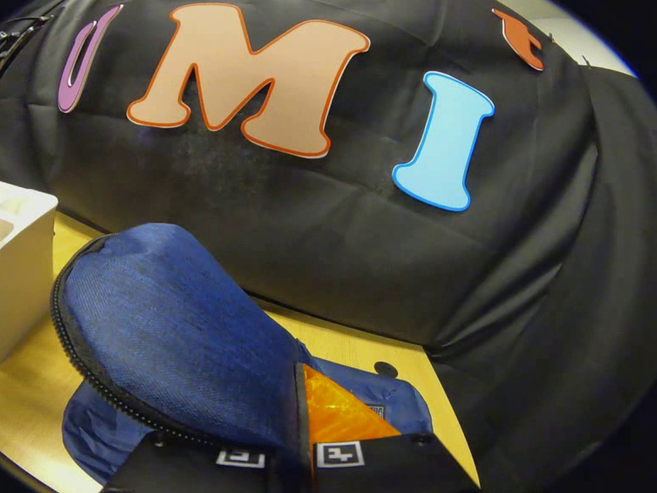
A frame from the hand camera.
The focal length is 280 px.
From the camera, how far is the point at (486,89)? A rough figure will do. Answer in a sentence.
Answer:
I'd estimate 40 centimetres.
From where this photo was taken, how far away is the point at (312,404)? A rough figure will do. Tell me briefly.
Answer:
Approximately 10 centimetres.
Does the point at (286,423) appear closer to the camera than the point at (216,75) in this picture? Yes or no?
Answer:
yes
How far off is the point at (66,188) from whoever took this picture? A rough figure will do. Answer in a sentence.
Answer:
Its depth is about 42 centimetres.
